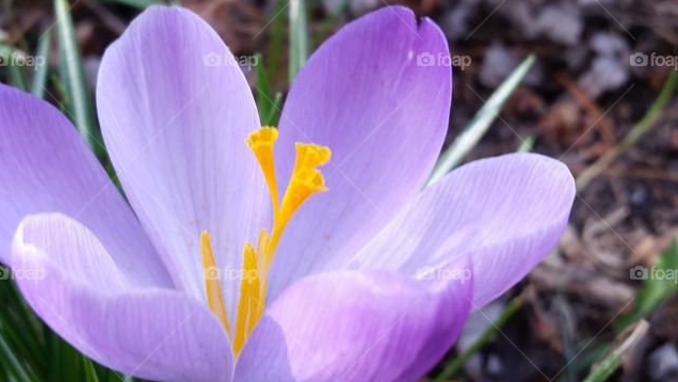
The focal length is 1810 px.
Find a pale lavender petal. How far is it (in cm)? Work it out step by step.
Location: (184, 143)
Edge pixels: (151, 10), (231, 313)
Size in pixels = sqrt((231 - 151)^2 + (313 - 10)^2) = 313 px
True size ≈ 4.1 cm
Distance from the camera = focal length * true size / size in pixels = 1810 * 4.1 / 313 = 23.7 cm
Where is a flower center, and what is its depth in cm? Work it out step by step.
Location: (264, 239)
Edge pixels: (235, 353), (297, 143)
Size in pixels = sqrt((297 - 235)^2 + (353 - 143)^2) = 219 px
True size ≈ 2.7 cm
Distance from the camera = focal length * true size / size in pixels = 1810 * 2.7 / 219 = 22.3 cm
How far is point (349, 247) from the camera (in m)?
0.24
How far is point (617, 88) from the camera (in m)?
0.42
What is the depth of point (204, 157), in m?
0.24
